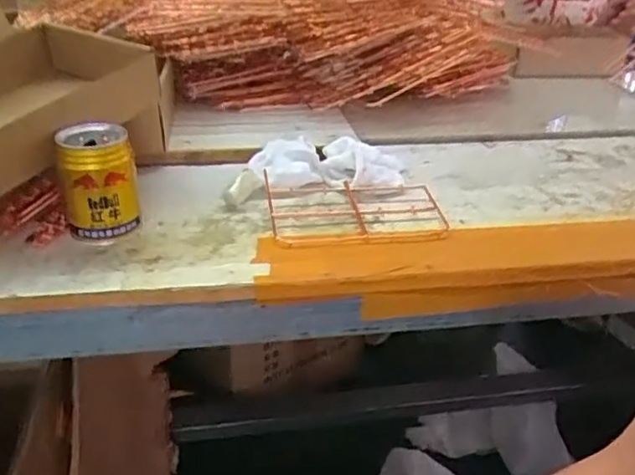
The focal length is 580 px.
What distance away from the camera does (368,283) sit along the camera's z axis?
49.2 cm

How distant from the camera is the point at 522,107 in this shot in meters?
0.960

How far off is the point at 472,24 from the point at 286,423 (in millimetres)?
738

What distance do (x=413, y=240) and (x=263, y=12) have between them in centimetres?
36.9

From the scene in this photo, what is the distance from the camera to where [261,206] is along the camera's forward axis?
0.584m

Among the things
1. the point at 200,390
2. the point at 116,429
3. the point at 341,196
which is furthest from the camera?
the point at 200,390

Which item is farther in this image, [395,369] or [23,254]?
[395,369]

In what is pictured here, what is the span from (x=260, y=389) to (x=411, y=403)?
290 mm

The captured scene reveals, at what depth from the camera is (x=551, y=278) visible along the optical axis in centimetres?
52.7

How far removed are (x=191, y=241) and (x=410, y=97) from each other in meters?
0.423

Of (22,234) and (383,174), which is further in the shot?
(383,174)

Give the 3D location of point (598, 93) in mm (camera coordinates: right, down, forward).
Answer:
(497, -256, 1033)

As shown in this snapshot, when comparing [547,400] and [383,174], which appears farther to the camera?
[547,400]

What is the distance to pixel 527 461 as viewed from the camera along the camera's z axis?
1117mm

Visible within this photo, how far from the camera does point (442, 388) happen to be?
1.126 meters

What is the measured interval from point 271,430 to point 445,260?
0.664m

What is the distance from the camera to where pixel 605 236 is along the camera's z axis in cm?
55.7

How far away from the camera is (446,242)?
53.9 cm

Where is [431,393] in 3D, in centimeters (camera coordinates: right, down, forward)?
(22.2, 30.3, 113.2)

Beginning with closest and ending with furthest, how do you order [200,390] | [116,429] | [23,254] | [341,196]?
[23,254]
[341,196]
[116,429]
[200,390]

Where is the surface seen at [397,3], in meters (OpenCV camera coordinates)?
(0.107, -0.314, 0.783)

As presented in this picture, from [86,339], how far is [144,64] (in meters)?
0.277

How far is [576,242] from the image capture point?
544 mm
